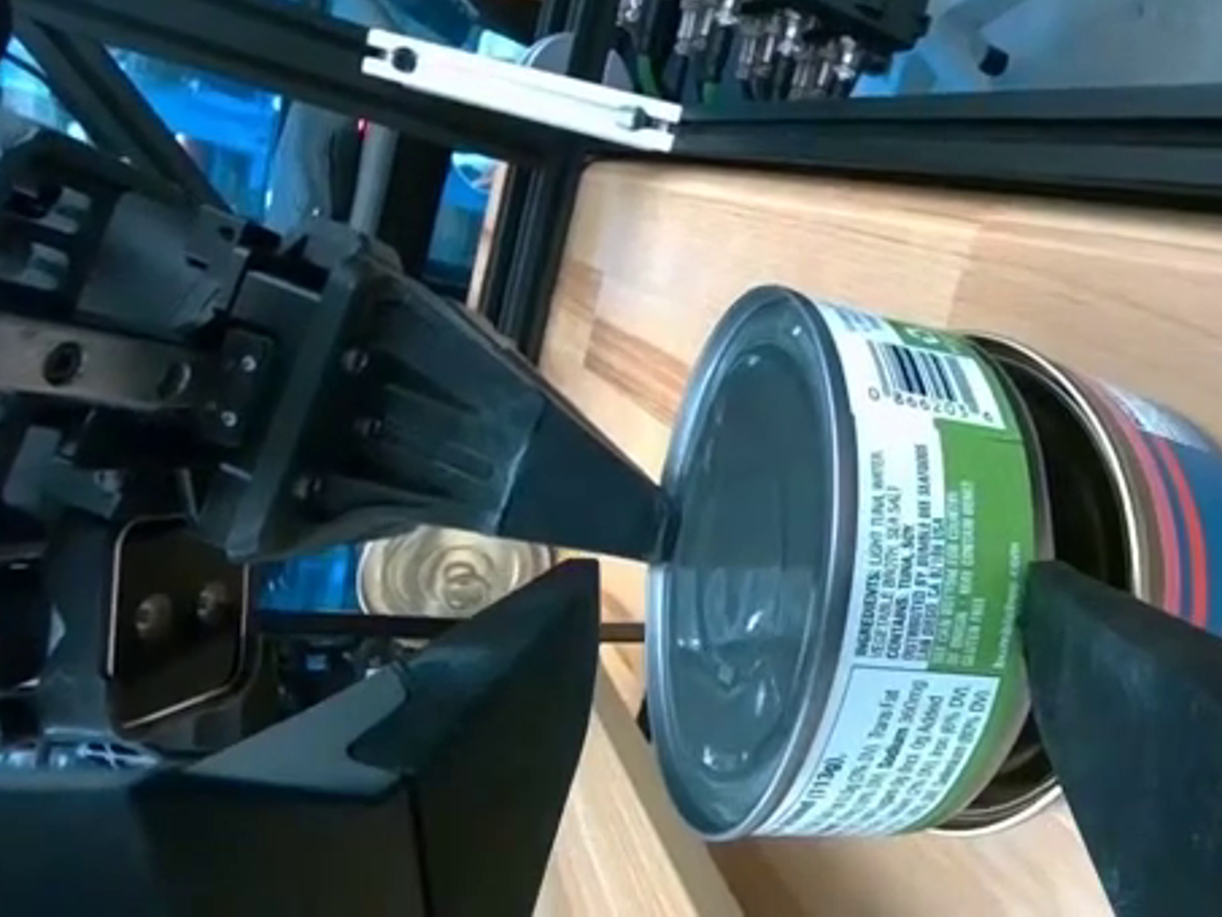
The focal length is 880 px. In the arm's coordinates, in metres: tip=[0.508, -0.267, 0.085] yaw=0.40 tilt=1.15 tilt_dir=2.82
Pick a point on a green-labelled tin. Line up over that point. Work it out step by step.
Green-labelled tin: pixel (867, 594)
Where the gripper would land: (834, 594)
Gap right in the picture: about 0.002 m
Gap up in the picture: about 0.000 m
Picture right, in the arm's axes = (cos(yaw), sin(yaw)) = (cos(0.40), sin(0.40)) = (0.921, 0.389)
Picture up, in the arm's axes = (-sin(yaw), cos(yaw)) = (-0.389, 0.921)
Move = gap right * picture right + gap up * picture up = 0.002 * (0.921, 0.389) + 0.000 * (-0.389, 0.921) = (0.002, 0.001) m
Goal = tip + move = (0.508, -0.267) + (0.002, 0.001) = (0.510, -0.266) m
Length of the move = sqrt(0.002^2 + 0.001^2) = 0.002 m
Already lined up (within 0.02 m)? 0.002 < 0.02, so yes
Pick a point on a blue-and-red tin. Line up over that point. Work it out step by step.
Blue-and-red tin: pixel (1174, 529)
Where the gripper would land: (834, 594)
Gap right in the picture: about 0.010 m
Gap up in the picture: about 0.012 m
Picture right, in the arm's axes = (cos(yaw), sin(yaw)) = (cos(0.40), sin(0.40)) = (0.921, 0.389)
Picture up, in the arm's axes = (-sin(yaw), cos(yaw)) = (-0.389, 0.921)
Move = gap right * picture right + gap up * picture up = 0.010 * (0.921, 0.389) + 0.012 * (-0.389, 0.921) = (0.005, 0.015) m
Goal = tip + move = (0.508, -0.267) + (0.005, 0.015) = (0.513, -0.252) m
Length of the move = sqrt(0.005^2 + 0.015^2) = 0.016 m
Already lined up (within 0.02 m)? 0.016 < 0.02, so yes
